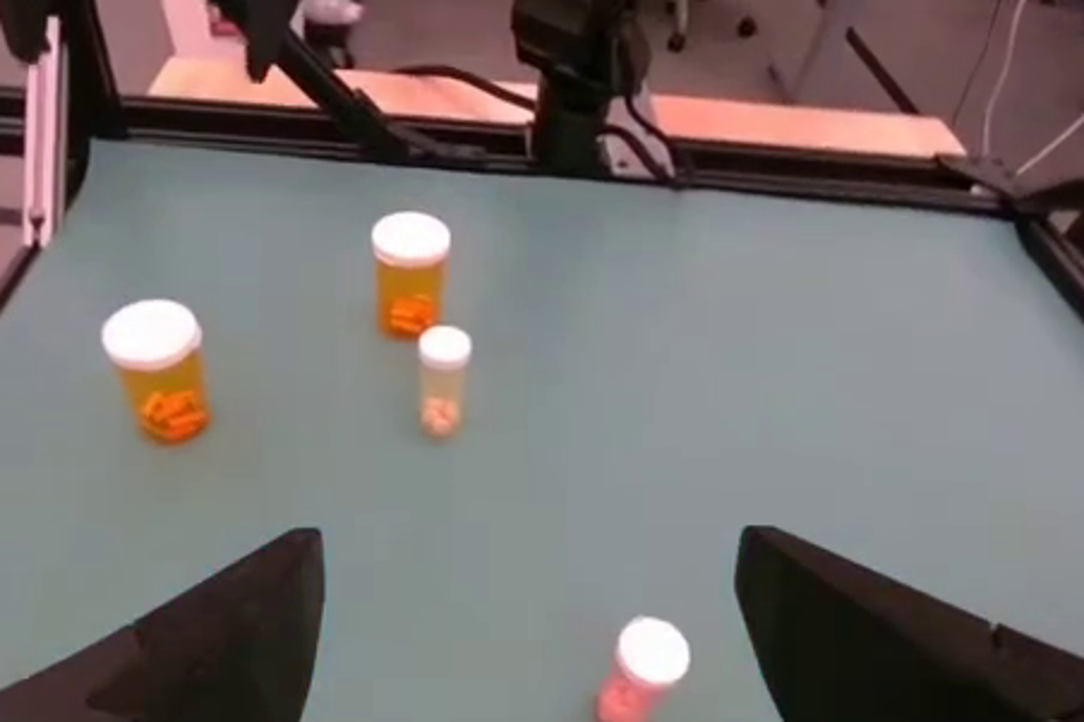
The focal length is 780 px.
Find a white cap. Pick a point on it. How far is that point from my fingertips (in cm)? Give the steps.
Where the fingertips would meet: at (530, 555), depth ≈ 10.9 cm
White cap: at (149, 334), depth ≈ 38.0 cm
Forward = object depth − fingertip depth = 38.0 − 10.9 = 27.1 cm
Right of the fingertips ≈ -16.1 cm
Down from the fingertips ≈ -6.2 cm
Total distance = √(forward² + right² + down²) = √(27.1² + (-16.1)² + (-6.2)²) = 32.1 cm
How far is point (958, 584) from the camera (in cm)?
39.1
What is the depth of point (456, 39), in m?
2.714
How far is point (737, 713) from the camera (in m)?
0.340
